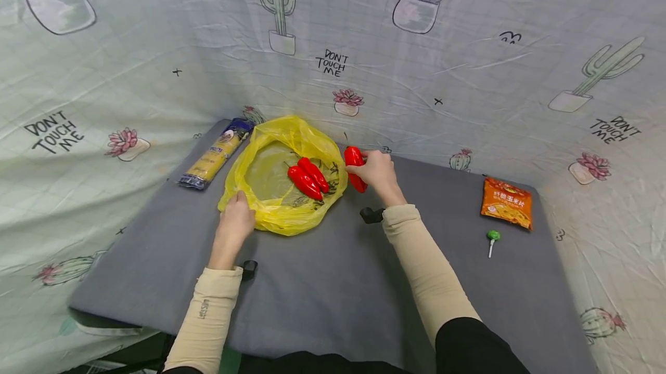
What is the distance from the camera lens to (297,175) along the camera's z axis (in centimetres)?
63.1

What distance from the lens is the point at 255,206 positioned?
0.563m

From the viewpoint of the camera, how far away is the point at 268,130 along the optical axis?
68.6cm

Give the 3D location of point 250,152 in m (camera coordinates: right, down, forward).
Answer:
(-0.227, -0.108, 0.654)

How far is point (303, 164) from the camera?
0.651m

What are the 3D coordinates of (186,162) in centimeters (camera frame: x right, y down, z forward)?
(-41.4, -8.3, 68.0)

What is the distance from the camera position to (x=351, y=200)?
638mm

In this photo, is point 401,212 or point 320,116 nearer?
point 401,212

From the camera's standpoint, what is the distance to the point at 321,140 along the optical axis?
670mm

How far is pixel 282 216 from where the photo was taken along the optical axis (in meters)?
0.552

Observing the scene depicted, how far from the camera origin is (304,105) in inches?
26.78

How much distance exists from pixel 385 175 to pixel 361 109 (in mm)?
271

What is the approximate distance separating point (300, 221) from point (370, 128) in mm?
351

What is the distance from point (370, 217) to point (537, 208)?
540 mm

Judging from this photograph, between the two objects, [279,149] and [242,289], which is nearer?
[242,289]

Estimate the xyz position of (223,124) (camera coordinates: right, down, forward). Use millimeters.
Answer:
(-367, -232, 799)

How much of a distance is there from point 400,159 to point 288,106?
38.4 cm

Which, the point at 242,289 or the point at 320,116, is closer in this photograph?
the point at 242,289

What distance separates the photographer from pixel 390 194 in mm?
447

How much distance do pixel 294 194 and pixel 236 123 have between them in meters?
0.299

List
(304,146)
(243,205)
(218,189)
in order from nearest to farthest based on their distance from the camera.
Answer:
(243,205) < (218,189) < (304,146)

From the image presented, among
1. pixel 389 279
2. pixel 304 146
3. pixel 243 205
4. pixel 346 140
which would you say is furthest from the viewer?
pixel 346 140

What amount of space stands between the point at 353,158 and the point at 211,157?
1.225 ft
